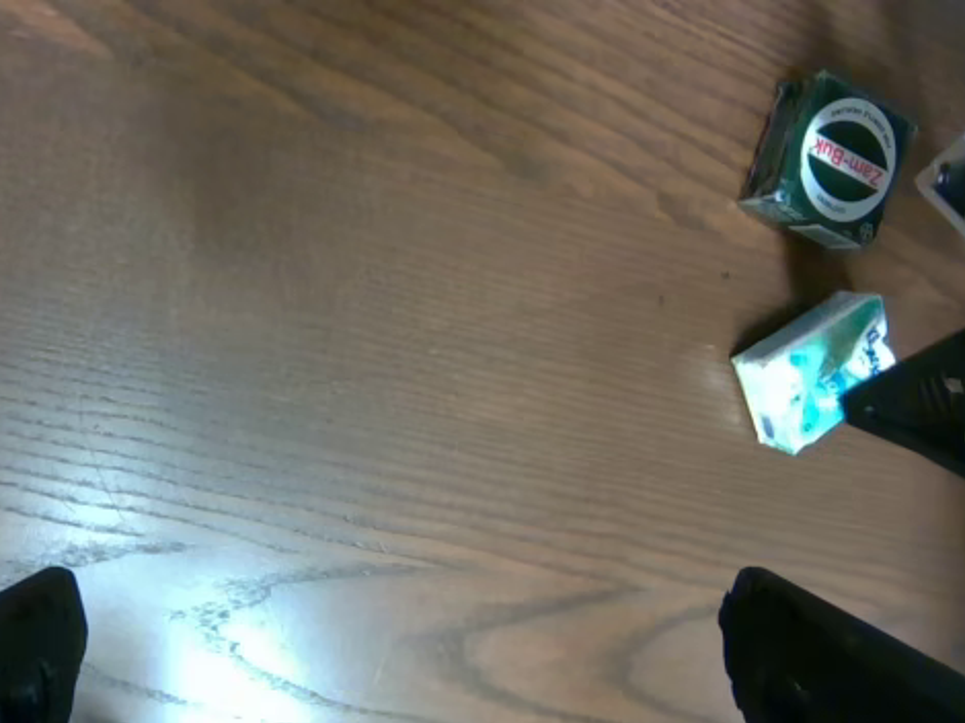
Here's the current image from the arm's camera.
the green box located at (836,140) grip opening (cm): 7
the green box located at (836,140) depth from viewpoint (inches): 12
